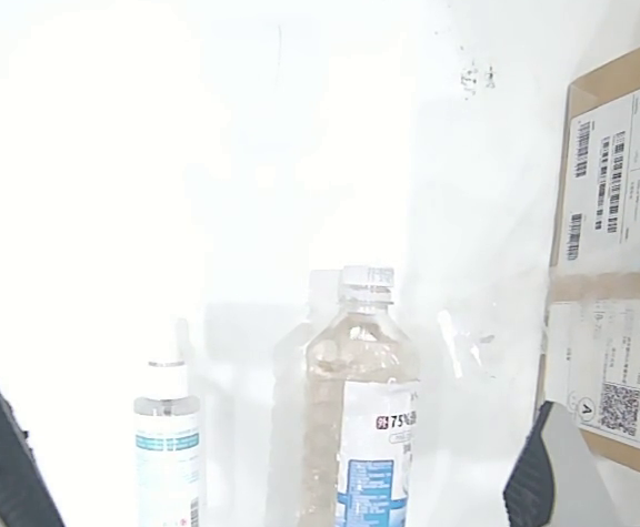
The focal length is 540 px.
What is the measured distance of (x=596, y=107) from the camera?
0.365 meters

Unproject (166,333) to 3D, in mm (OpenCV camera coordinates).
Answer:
(-92, 41, 313)

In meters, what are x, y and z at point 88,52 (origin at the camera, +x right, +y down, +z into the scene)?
(-0.130, -0.118, 0.313)

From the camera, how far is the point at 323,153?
1.135 feet

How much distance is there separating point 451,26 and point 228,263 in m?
0.202

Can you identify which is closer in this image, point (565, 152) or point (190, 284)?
point (190, 284)

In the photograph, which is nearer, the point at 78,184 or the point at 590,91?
the point at 78,184

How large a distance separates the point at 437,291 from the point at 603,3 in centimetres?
22.0

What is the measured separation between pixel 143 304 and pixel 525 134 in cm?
27.0

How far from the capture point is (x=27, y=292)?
0.298 meters

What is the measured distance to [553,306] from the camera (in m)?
0.378

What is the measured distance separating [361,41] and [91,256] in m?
0.207

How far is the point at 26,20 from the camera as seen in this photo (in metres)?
0.304

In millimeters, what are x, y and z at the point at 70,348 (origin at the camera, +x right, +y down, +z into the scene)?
(-149, 49, 303)

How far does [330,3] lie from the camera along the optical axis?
349 mm

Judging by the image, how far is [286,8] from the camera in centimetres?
34.2

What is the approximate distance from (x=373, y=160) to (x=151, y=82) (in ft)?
0.457

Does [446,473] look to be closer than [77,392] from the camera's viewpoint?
No

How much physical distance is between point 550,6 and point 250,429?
33.5 centimetres

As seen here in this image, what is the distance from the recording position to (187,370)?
321 mm

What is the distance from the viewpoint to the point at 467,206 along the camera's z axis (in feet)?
1.212
